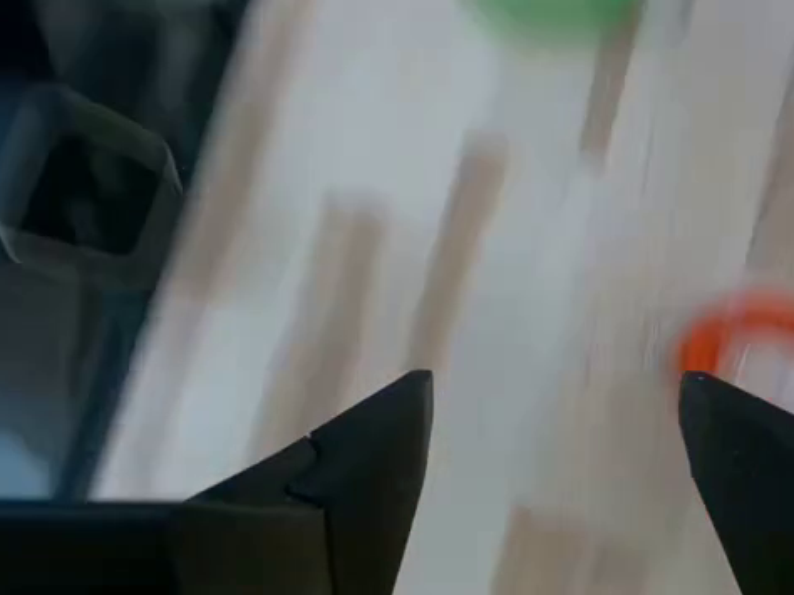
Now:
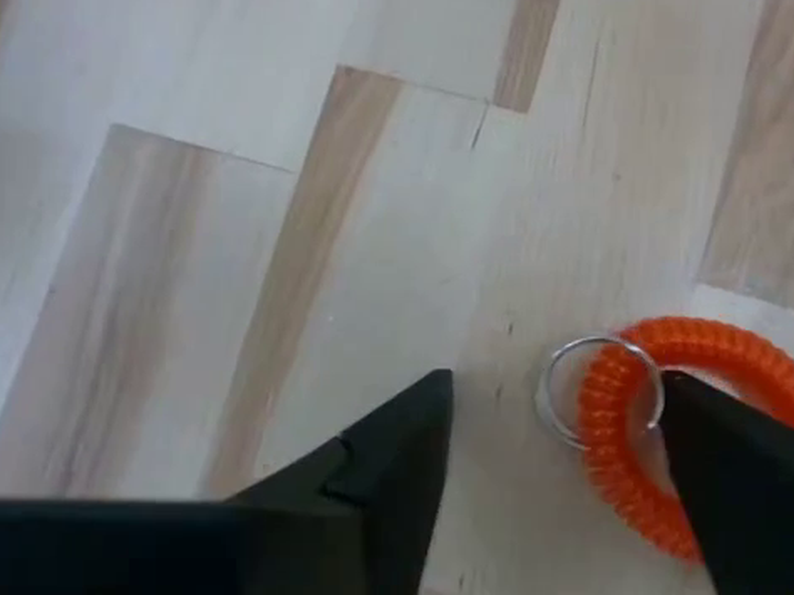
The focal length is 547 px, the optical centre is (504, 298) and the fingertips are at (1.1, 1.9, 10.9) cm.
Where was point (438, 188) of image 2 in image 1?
[538, 224]
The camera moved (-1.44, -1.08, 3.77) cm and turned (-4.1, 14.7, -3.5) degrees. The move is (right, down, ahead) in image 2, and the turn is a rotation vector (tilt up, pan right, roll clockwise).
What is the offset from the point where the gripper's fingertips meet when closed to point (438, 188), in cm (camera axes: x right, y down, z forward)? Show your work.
In image 1: (538, 224)
Lens distortion: small
Corrected for the turn = (538, 224) rotated by (4.1, -14.7, 3.5) degrees = (402, 180)
Shift in x = 402 - 438 = -36 px
Pixels from centre = 402 - 504 = -102 px
Depth = (focal length × move right - pixels from centre × move ahead) / shift = (547 × (-1.44) - (-102) × 3.77) / (-36) = (-787.68 - (-384.54)) / (-36) = -403.14 / (-36) = 11.2 cm
Right of the camera = (x - centre x) × depth / focal length = (438 - 504) × 11.2 / 547 = -1.4 cm
Down from the camera = (y - centre y) × depth / focal length = (188 - 298) × 11.2 / 547 = -2.3 cm
From the fingertips = (right, down, depth) - fingertips = (-1.4, -2.3, 11.2) - (1.1, 1.9, 10.9) = (-2.5, -4.2, 0.3) cm
Is that point where the fingertips would close? no
